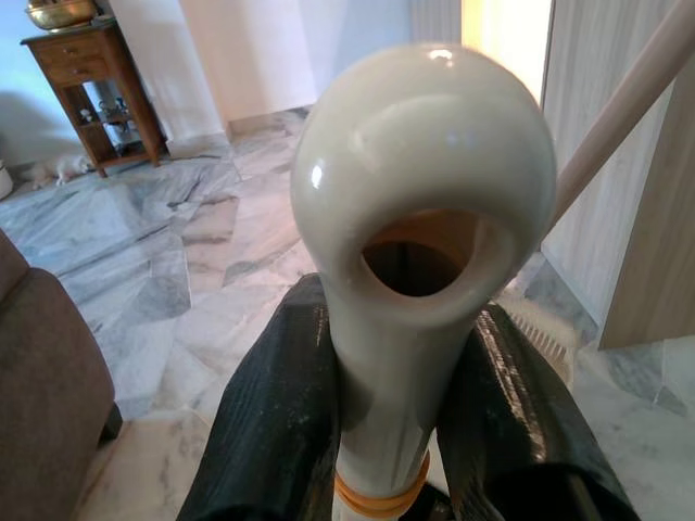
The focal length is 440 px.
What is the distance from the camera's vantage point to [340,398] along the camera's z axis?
71 mm

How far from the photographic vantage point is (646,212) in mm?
809

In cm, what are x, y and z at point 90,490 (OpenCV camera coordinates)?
(-56.2, 49.0, 93.6)

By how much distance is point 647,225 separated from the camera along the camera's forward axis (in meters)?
0.824

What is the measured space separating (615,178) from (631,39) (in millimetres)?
241

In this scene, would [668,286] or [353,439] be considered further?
[668,286]

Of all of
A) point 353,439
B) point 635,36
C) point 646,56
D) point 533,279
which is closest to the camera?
point 353,439

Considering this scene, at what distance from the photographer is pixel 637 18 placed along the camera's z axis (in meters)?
0.713

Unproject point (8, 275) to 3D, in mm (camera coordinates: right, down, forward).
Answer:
(-644, 27, 816)

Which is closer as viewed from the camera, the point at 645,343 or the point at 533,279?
the point at 645,343

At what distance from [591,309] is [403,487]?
3.573ft

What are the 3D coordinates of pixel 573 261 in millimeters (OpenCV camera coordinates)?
(527, 1, 1054)

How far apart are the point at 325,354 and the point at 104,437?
46.41 inches

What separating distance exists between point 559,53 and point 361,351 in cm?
109.0

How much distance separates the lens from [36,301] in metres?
0.835

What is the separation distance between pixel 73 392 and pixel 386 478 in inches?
37.95

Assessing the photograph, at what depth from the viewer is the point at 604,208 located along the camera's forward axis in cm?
88.9

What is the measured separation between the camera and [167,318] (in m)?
1.346

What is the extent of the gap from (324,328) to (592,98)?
3.219ft

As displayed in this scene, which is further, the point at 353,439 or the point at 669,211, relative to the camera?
the point at 669,211

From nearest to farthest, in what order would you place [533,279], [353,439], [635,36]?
1. [353,439]
2. [635,36]
3. [533,279]

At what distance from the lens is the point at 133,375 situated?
46.74 inches

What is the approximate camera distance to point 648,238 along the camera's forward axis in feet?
2.757
